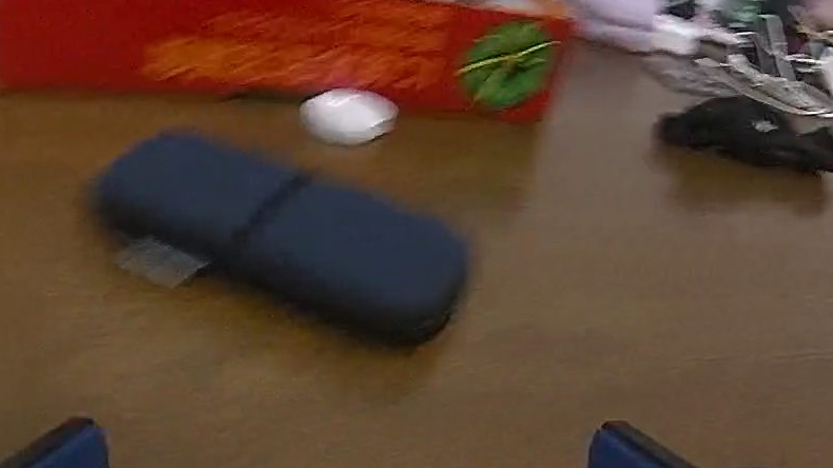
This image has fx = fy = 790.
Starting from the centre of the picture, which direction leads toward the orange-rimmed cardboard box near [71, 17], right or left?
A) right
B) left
B) left
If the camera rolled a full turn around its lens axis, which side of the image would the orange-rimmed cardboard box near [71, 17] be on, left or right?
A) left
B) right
A) left
